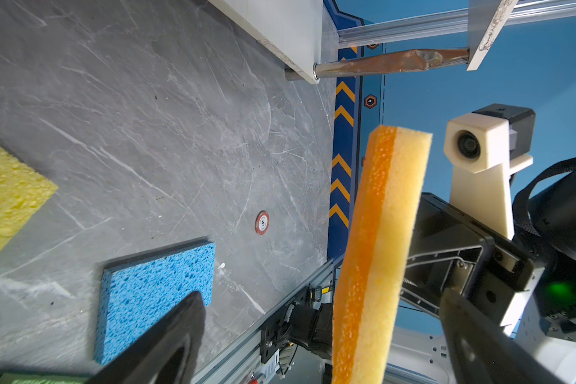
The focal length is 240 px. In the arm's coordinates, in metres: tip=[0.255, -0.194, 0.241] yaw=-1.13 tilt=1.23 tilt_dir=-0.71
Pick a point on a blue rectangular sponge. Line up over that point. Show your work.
Blue rectangular sponge: at (148, 283)
Spot straight below the gripper: (22, 233)
Offset right in the picture ≈ 0.075 m
Offset up in the picture ≈ -0.070 m
Picture right, in the arm's axes = (cos(yaw), sin(yaw)) = (cos(-1.13), sin(-1.13)) = (0.427, -0.904)
Picture up, in the arm's axes = (-sin(yaw), cos(yaw)) = (0.904, 0.427)
Move = offset right · picture right + offset up · picture up = 0.075 · (0.427, -0.904) + (-0.070) · (0.904, 0.427) = (-0.031, -0.098) m
New position = tip + move = (0.255, -0.194) + (-0.031, -0.098) = (0.224, -0.292) m
Length of the move = √((-0.031)² + (-0.098)²) = 0.103 m
Lined up before the move (within 0.02 m)? 0.103 ≥ 0.02, so no
